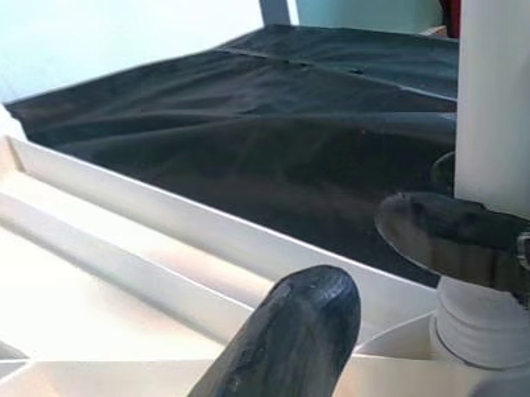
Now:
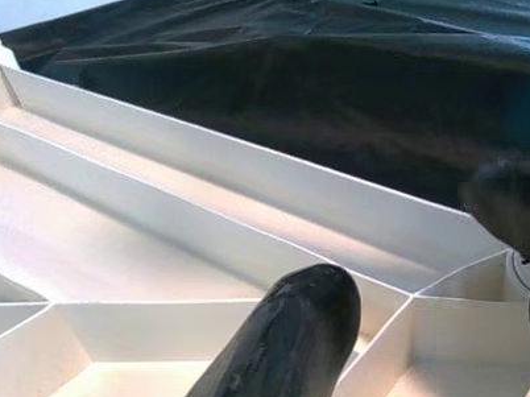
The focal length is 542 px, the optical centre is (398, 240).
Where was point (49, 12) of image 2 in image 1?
[60, 81]
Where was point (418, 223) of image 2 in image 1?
[364, 286]
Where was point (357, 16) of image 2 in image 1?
[342, 84]
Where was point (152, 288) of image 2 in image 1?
[127, 344]
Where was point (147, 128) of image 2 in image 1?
[135, 196]
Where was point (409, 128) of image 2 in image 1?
[372, 195]
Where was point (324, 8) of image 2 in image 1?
[313, 76]
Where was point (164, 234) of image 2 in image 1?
[142, 294]
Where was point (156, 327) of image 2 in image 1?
[123, 381]
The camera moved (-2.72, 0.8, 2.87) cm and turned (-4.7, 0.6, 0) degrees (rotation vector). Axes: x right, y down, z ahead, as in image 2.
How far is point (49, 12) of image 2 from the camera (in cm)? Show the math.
Same point in image 1: (60, 81)
Lens distortion: small
With the camera's turn undone = (60, 81) rotated by (4.7, -0.6, 0) degrees = (42, 30)
Shift in y = 30 - 12 = 18 px
Pixels from centre = 30 - 240 = -210 px
Depth = (focal length · move down - pixels from centre · move ahead) / shift = (542 · 0.8 - (-210) · 2.87) / 18 = (433.6 - (-602.7)) / 18 = 1036.3 / 18 = 57.6 cm
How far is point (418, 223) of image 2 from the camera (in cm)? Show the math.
Same point in image 1: (364, 286)
Lens distortion: small
With the camera's turn undone = (364, 286) rotated by (4.7, -0.6, 0) degrees = (358, 241)
Shift in x = 358 - 418 = -60 px
Pixels from centre = 358 - 398 = -40 px
Depth = (focal length · move right - pixels from centre · move ahead) / shift = (542 · (-2.72) - (-40) · 2.87) / (-60) = (-1474.24 - (-114.8)) / (-60) = -1359.44 / (-60) = 22.7 cm
